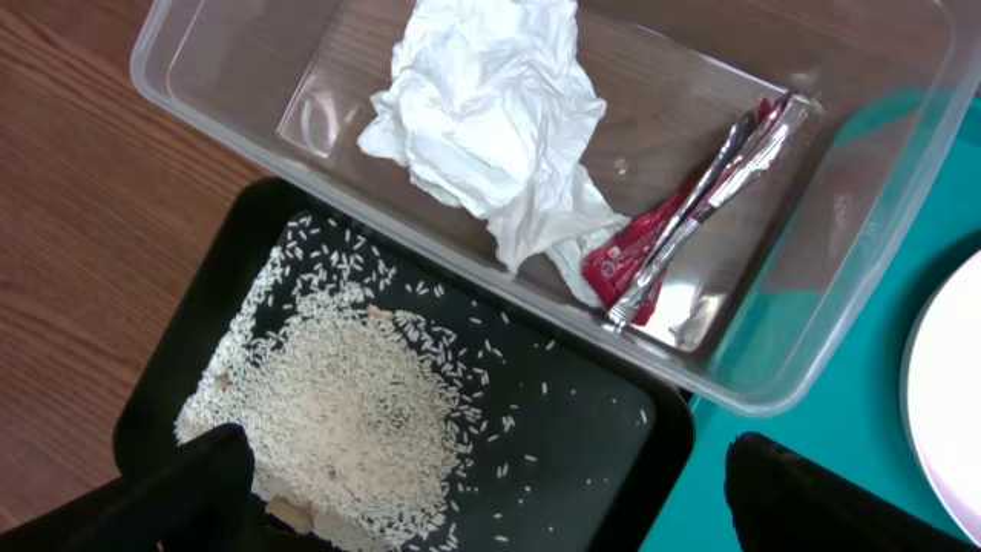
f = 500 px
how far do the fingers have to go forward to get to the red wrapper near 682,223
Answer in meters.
0.158
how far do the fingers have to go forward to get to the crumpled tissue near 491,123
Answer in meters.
0.204
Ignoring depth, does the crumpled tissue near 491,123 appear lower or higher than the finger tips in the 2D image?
higher
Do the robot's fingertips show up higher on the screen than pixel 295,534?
yes
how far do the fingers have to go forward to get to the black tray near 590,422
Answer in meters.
0.145
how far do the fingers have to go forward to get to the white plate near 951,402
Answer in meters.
0.124
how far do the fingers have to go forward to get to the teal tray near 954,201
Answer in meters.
0.182
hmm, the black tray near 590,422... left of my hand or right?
right
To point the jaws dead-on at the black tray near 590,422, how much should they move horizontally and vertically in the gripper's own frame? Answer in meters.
0.056 to the right, then 0.124 down
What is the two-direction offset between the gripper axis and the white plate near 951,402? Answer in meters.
0.230 to the right, then 0.092 down
